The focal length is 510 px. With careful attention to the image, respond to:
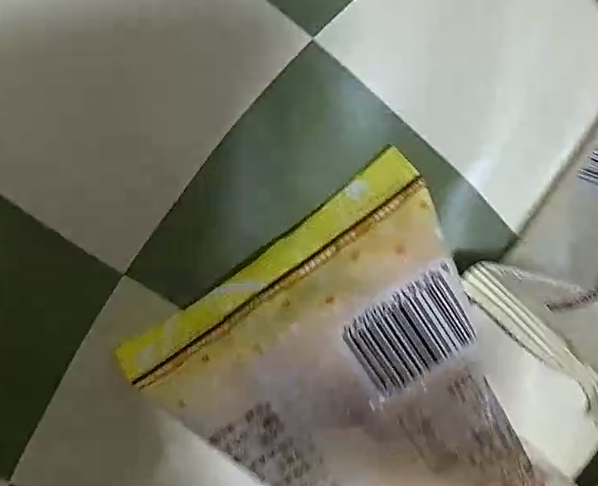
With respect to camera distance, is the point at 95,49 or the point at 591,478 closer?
the point at 95,49

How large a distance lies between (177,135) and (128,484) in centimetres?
8.3

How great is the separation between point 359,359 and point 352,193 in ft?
0.121

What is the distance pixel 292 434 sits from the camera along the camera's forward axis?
4.49 inches

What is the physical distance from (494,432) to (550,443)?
19mm

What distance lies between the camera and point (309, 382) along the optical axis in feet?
0.370

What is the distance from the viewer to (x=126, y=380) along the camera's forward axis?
0.361 feet

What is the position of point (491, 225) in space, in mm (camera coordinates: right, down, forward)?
(43, -5, 110)

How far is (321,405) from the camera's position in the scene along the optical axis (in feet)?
0.372

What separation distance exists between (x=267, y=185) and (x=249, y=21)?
3.6 centimetres

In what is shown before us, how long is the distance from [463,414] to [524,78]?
81 mm

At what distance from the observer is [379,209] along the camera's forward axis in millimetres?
108

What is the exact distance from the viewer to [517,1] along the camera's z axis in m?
0.101

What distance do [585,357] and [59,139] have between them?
132mm

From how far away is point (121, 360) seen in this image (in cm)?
10.9

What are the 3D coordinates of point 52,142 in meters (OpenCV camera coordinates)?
(-0.054, -0.024, 0.101)

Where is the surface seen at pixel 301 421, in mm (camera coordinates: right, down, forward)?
(0, 41, 114)

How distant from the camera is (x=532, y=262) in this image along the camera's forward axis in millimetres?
109

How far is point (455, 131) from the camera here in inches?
4.14
